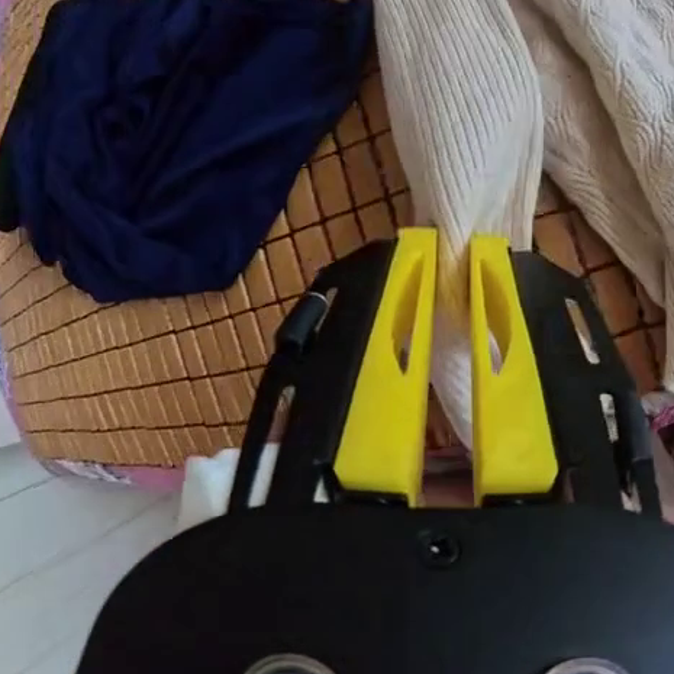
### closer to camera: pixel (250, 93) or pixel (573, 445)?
Pixel (573, 445).

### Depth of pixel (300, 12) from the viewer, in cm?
Approximately 22.3cm.

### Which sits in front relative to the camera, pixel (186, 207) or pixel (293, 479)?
Pixel (293, 479).

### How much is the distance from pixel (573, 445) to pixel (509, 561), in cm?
Approximately 2.5cm.

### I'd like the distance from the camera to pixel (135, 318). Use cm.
Approximately 36.2cm.

